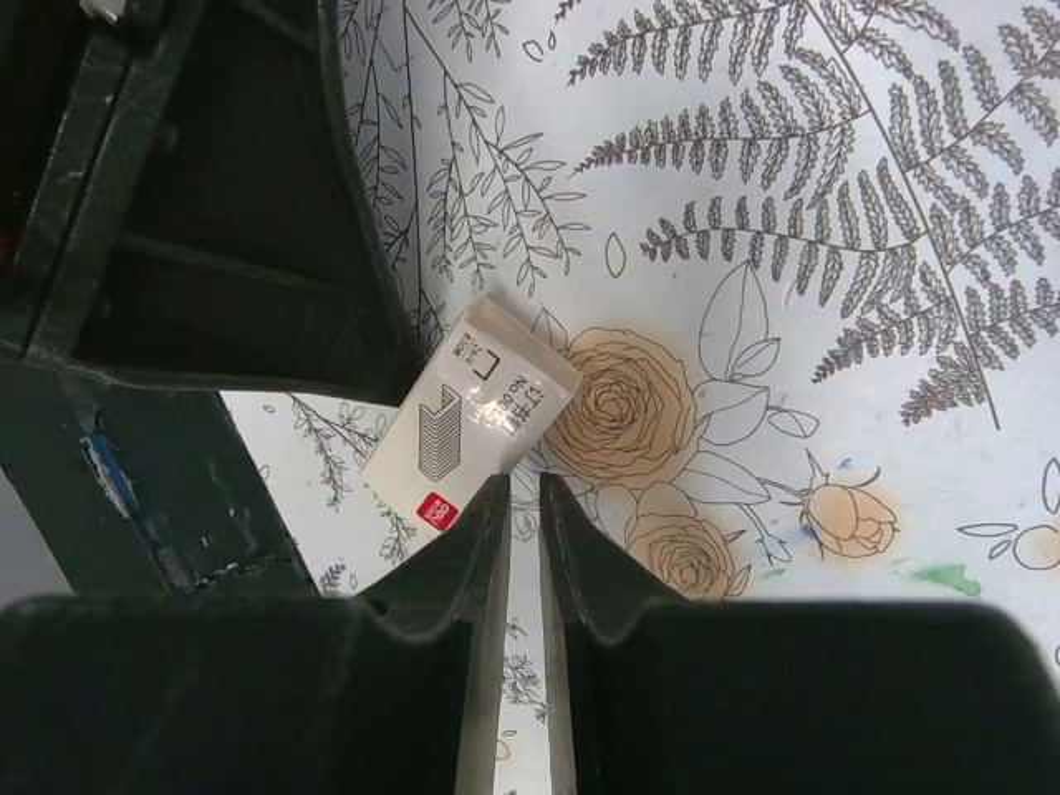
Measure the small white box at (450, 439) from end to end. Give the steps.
Real size ~ 5.6 cm
Endpoints: (394, 511), (533, 335)
Size in the image = sqrt((533 - 394)**2 + (511 - 335)**2) = 224 px
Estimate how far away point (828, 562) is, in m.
0.146
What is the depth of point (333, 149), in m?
0.115
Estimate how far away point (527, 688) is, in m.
0.187
